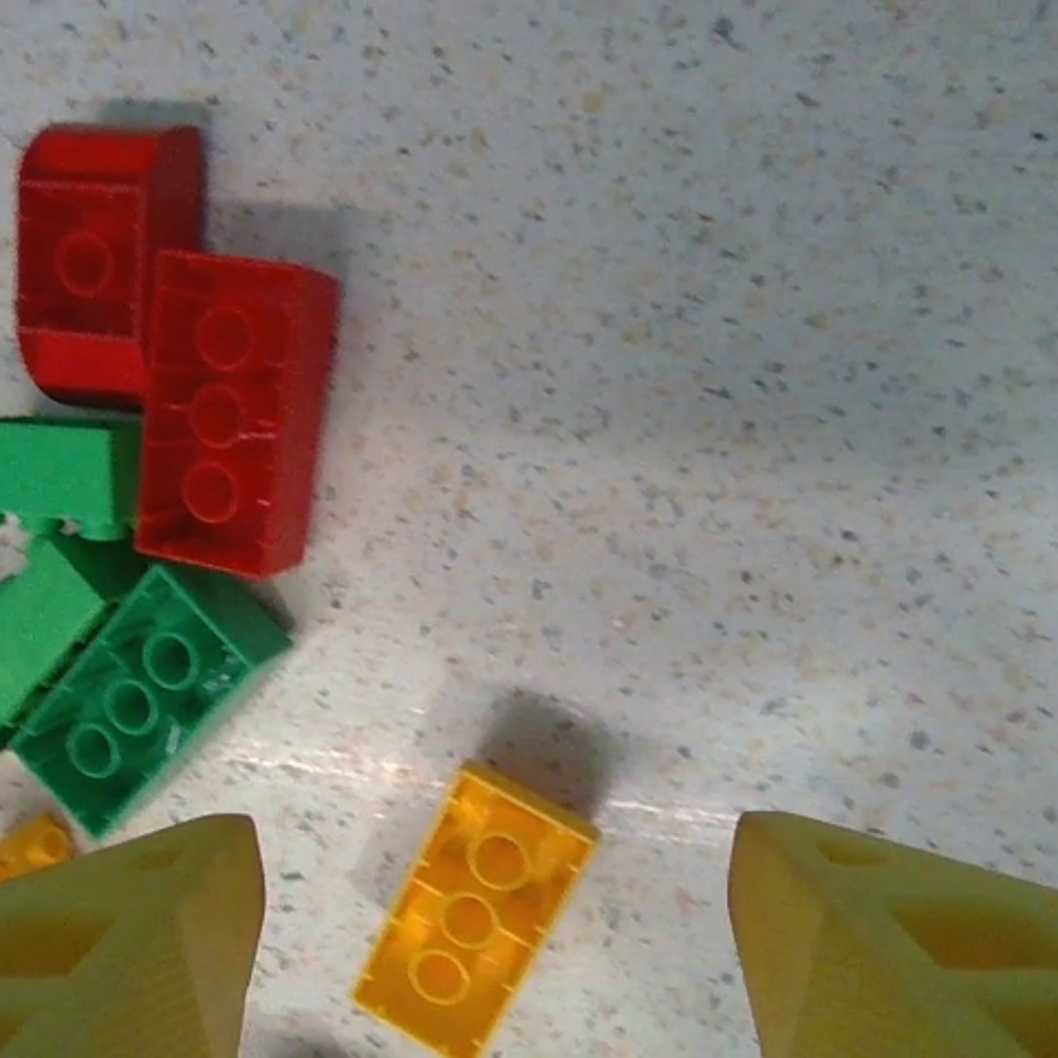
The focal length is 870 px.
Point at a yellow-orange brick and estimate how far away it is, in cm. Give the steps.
Pixel: (474, 913)
Opposite edges: (406, 879), (537, 951)
Size in pixels = √((537 - 406)² + (951 - 879)²) = 149 px
Actual size ≈ 3.1 cm
Distance from the camera = focal length · actual size / size in pixels = 870 · 3.1 / 149 = 18.1 cm
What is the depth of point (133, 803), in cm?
19.5
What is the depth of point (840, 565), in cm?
17.1
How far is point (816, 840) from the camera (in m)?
0.081
